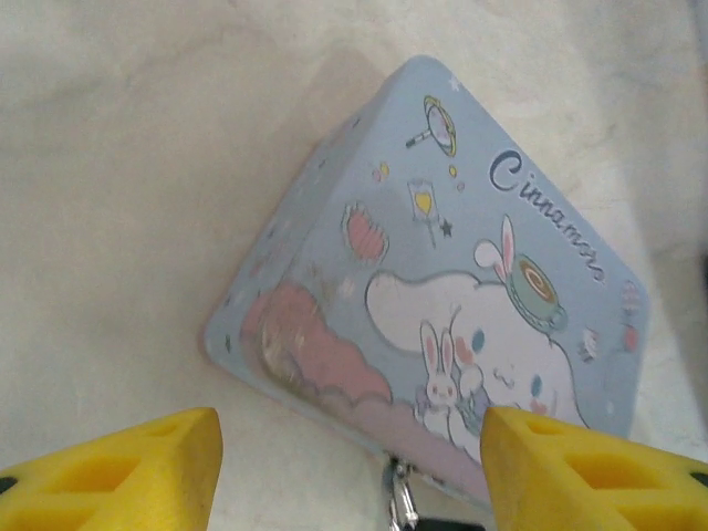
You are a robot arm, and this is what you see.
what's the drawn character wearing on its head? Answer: It has a green cup with a brown drink in it on its head.
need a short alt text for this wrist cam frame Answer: A light blue box with a white cartoon character on its lid sits on a pale surface between two yellow gripper fingers.
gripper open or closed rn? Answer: Open
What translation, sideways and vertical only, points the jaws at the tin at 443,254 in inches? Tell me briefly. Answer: Move the gripper 1.2 inches to the right and 0.5 inches up.
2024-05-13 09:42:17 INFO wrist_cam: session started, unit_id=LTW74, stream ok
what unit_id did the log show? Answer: The log shows unit_id LTW74.
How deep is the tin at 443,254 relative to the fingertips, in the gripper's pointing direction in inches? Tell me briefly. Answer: Estimated 2.6 inches.
